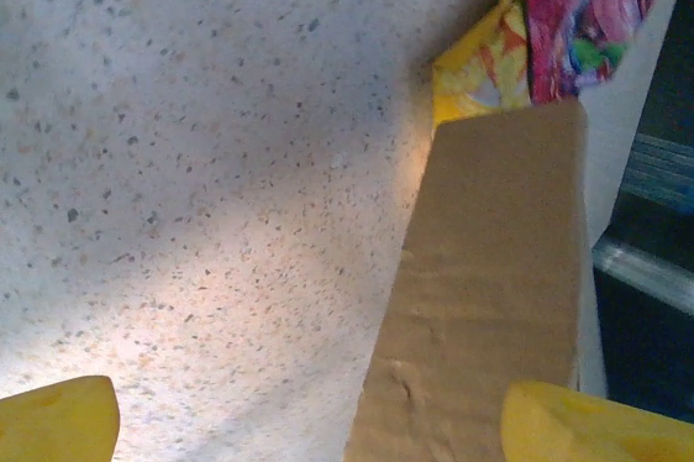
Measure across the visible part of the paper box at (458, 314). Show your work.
Actual span ≈ 5.3 cm
Edge pixels: (392, 296), (576, 348)
Span in the image = sqrt((576 - 392)^2 + (348 - 296)^2) = 191 px
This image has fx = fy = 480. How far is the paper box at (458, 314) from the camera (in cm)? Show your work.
Depth = focal length * actual span / span in the image = 480 * 5.3 / 191 = 13.3 cm
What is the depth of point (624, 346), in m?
0.764
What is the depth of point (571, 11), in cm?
23.5
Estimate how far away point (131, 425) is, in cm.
20.7
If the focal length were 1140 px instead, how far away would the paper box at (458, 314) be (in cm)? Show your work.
Depth = focal length * actual span / span in the image = 1140 * 5.3 / 191 = 31.6 cm
